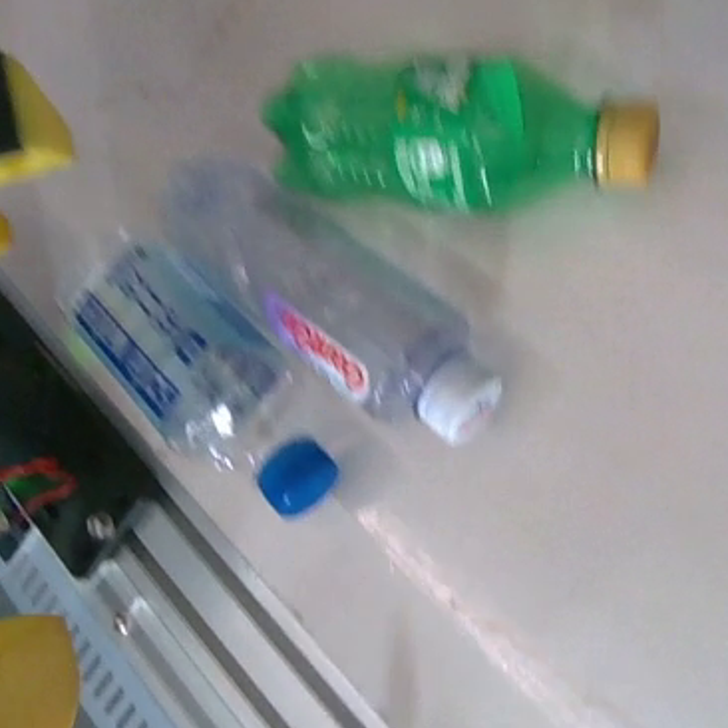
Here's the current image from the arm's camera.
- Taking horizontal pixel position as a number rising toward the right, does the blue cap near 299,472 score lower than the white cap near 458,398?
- Yes.
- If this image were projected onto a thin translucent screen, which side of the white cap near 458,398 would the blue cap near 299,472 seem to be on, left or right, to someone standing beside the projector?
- Left.
